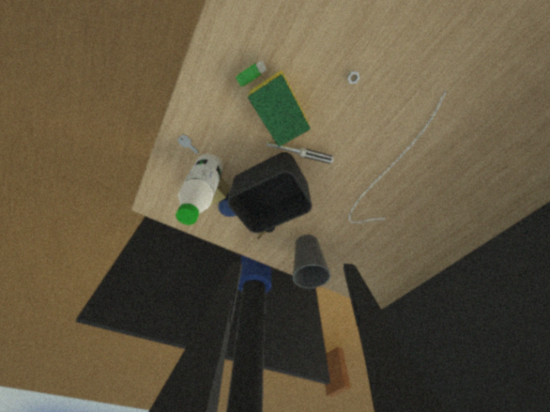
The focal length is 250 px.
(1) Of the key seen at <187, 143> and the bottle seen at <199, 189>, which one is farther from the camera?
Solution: The key is more distant.
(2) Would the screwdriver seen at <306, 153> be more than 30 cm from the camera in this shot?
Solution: yes
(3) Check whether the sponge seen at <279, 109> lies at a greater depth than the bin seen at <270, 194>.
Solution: no
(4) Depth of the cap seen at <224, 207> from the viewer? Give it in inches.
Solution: The depth is 19.9 in.
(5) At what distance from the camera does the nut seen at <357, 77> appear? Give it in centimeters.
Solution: Depth: 37.4 cm.
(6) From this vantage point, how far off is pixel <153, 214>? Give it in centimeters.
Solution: The camera is 54.5 cm from pixel <153, 214>.
